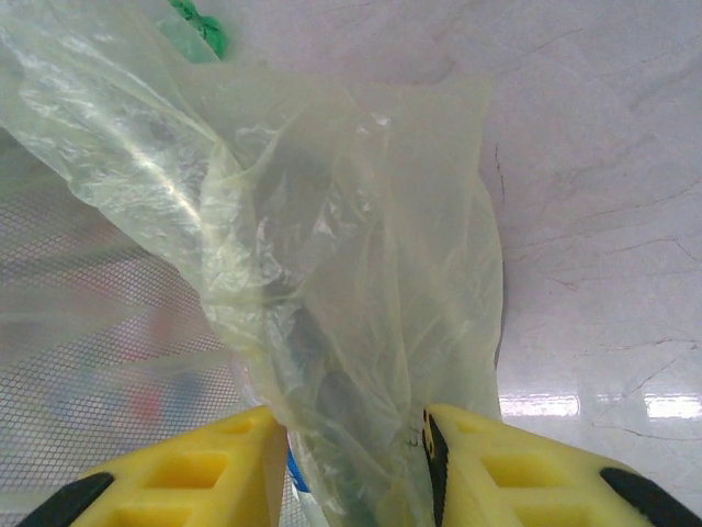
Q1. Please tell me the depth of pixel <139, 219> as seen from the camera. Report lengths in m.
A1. Approx. 0.097 m.

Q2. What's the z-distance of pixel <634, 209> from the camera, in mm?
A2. Approx. 275 mm.

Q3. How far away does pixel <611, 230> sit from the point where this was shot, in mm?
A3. Approx. 282 mm.

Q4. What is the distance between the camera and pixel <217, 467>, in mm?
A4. Approx. 69 mm.

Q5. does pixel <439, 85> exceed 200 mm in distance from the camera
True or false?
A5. True.

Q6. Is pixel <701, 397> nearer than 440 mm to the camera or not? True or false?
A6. True.

